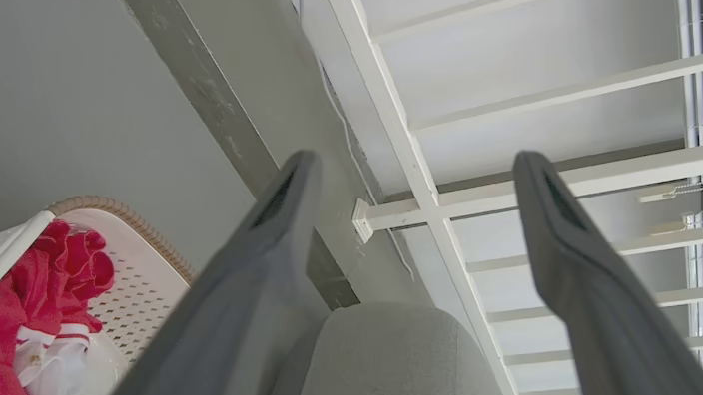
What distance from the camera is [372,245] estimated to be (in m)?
1.143

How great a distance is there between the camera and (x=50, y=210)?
1.255 feet

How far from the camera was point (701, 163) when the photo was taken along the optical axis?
81.0cm

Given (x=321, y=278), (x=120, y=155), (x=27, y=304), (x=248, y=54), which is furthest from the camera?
(x=321, y=278)

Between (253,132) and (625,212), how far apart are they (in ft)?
2.656

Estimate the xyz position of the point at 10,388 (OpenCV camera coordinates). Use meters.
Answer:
(-0.237, 0.133, 0.366)

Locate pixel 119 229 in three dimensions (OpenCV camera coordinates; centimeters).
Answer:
(-21.3, 2.8, 46.9)

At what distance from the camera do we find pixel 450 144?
1.150m

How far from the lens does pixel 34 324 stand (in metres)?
0.397

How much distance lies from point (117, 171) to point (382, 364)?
1.424 feet

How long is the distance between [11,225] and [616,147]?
3.569ft

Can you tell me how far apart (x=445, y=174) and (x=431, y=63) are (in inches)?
11.65

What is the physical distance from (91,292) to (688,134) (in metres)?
0.953

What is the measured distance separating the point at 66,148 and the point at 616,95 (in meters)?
0.989

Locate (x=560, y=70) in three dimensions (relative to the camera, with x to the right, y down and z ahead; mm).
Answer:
(461, -280, 998)

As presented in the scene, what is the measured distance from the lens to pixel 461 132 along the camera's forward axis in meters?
1.113

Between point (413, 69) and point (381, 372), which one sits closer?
point (381, 372)

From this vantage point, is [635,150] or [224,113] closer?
[224,113]

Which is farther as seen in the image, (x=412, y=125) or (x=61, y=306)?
(x=412, y=125)

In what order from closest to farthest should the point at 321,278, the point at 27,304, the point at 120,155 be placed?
the point at 27,304 < the point at 120,155 < the point at 321,278

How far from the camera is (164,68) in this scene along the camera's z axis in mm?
714

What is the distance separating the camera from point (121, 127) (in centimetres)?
63.5

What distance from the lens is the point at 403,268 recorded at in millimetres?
1312
